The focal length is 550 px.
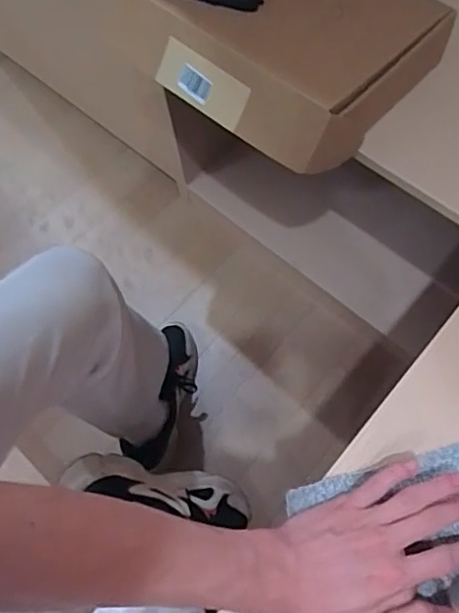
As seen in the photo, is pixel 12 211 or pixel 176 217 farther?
pixel 12 211

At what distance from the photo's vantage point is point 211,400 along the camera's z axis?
107.3 cm

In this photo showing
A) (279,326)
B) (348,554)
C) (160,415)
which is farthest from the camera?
(279,326)

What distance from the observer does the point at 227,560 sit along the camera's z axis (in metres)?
0.405

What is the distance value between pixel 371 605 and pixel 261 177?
35.56 inches

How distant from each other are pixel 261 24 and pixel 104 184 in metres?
0.674

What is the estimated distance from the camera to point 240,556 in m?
0.413

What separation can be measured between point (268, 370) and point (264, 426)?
4.32 inches

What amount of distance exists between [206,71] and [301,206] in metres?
0.587

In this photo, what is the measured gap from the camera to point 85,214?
4.160 ft

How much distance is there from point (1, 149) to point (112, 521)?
4.081 feet

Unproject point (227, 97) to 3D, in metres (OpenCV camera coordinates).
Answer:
(-0.003, -0.260, 0.668)

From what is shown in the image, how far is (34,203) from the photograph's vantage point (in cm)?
132.3

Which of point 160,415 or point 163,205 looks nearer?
point 160,415

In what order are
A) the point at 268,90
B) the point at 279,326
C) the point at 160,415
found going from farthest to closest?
the point at 279,326 > the point at 160,415 > the point at 268,90

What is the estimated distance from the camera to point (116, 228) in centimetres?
123.6

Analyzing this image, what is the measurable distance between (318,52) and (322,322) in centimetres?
54.4

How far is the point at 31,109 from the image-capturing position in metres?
1.405

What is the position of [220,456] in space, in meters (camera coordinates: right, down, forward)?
(-0.014, 0.268, 1.024)

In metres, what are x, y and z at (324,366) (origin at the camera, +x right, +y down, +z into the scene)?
(0.190, 0.116, 1.095)

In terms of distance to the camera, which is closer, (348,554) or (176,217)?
(348,554)

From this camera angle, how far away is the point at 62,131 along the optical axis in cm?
137.4

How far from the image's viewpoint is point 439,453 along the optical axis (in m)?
0.506
